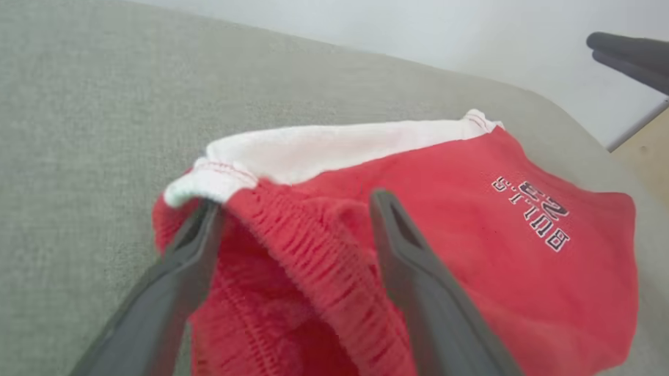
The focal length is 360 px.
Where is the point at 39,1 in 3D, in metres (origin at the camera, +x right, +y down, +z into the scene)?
(-0.205, -0.131, 0.223)

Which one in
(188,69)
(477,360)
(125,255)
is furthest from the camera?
(188,69)

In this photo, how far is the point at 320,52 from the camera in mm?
368

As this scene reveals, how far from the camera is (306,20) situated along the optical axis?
1.757 feet

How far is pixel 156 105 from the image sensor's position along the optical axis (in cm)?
19.9

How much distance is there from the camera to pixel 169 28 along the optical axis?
0.27m

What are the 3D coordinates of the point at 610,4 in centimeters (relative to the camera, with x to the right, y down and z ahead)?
(53.5, -35.8, 73.6)

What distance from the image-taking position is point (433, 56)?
26.61 inches

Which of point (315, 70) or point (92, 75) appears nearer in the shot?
point (92, 75)

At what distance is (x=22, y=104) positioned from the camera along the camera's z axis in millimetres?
159

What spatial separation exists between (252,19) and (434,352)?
529mm

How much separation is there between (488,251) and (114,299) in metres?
0.20

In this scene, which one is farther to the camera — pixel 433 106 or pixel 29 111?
pixel 433 106

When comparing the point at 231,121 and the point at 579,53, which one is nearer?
the point at 231,121

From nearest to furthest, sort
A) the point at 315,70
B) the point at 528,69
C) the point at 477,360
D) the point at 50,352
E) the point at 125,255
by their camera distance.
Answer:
the point at 477,360, the point at 50,352, the point at 125,255, the point at 315,70, the point at 528,69

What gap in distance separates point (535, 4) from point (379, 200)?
29.35 inches

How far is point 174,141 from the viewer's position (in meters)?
0.19

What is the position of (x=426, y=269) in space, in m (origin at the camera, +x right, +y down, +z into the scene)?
(0.020, 0.018, 0.081)

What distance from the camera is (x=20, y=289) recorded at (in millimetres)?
112

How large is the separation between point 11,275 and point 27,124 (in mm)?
79

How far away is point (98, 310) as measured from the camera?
0.12 meters

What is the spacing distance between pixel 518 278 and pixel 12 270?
24.6 centimetres

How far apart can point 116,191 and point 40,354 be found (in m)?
0.07
